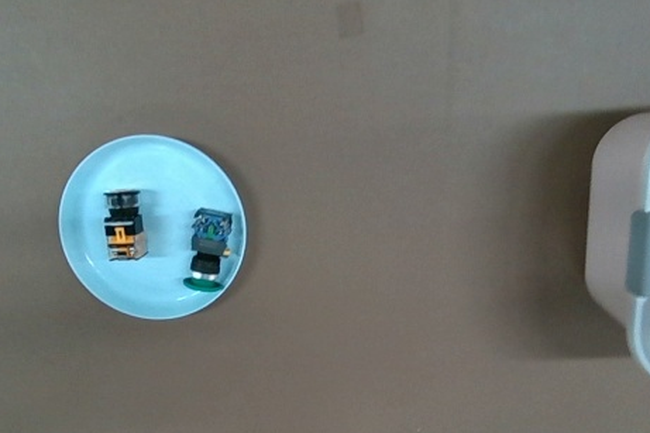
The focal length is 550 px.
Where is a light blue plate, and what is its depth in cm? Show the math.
Position in the image: (178, 179)
Edges: (59, 227), (246, 227)
Apparent size = 246 - 59 = 187 px
Physical size ~ 18.5 cm
Distance from the camera = focal length * physical size / apparent size = 550 * 18.5 / 187 = 54.4 cm
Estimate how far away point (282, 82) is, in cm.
51.5
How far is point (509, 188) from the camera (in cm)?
53.7
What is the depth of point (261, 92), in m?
0.517
